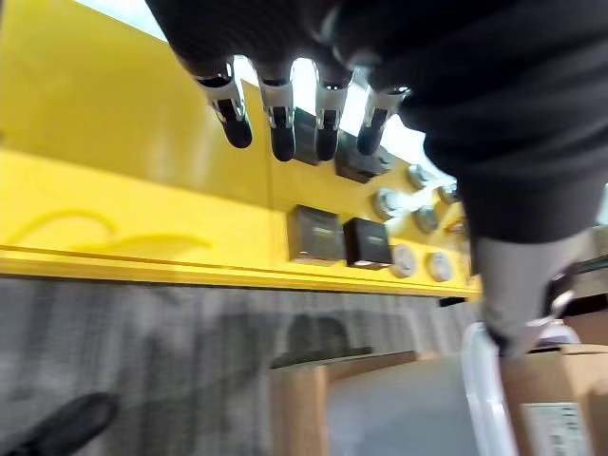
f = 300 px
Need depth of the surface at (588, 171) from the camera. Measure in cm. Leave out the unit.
6.9
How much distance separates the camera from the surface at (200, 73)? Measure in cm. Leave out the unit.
11.6
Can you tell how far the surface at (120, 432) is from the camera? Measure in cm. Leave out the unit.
52.7
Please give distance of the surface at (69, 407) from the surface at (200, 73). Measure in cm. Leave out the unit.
63.0
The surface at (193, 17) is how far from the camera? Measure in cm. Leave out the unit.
6.8
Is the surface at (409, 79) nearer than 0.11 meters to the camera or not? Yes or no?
yes
